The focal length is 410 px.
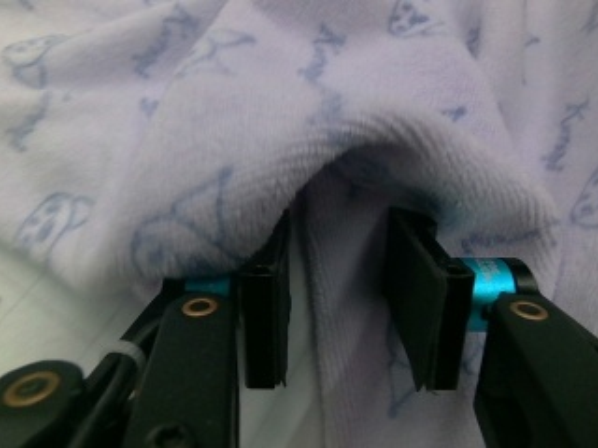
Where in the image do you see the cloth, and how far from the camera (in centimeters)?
(389, 120), 7.7 centimeters

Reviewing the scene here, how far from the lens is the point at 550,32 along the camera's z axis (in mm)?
152

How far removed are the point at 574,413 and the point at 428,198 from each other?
4.9 cm

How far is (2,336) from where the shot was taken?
10.3 cm

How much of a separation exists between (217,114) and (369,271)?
0.158ft

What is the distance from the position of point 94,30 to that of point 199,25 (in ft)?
0.108

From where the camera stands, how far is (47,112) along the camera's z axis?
0.364 ft

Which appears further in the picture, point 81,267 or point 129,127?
point 129,127

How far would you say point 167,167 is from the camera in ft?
0.269

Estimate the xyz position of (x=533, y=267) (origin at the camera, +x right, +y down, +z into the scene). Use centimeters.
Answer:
(5.5, 1.0, 9.4)

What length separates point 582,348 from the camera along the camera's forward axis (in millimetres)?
61

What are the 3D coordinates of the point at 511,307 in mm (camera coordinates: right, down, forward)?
(37, 14, 70)

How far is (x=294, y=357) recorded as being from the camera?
10.4cm

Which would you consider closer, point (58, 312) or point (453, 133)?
point (453, 133)

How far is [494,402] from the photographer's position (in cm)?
7.0

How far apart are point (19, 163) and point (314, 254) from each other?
77mm

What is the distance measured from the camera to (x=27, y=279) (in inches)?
4.31
